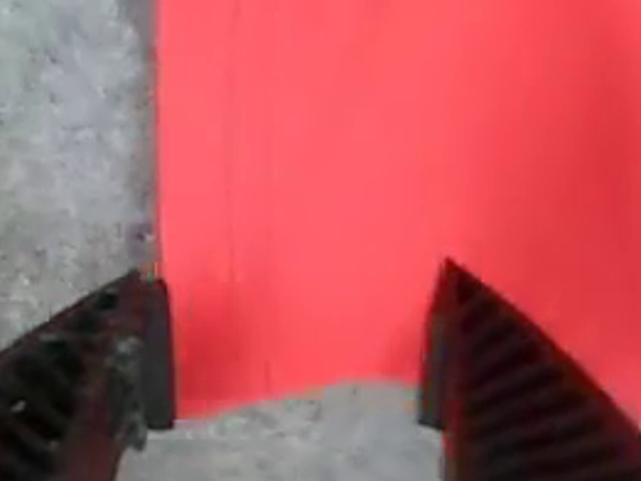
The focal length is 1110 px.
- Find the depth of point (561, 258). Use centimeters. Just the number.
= 17.7
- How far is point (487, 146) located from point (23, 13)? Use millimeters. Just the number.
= 72
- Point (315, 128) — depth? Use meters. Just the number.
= 0.163
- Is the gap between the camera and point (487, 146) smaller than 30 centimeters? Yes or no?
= Yes
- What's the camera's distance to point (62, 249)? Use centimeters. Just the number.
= 18.1
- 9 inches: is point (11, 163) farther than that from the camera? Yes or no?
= No
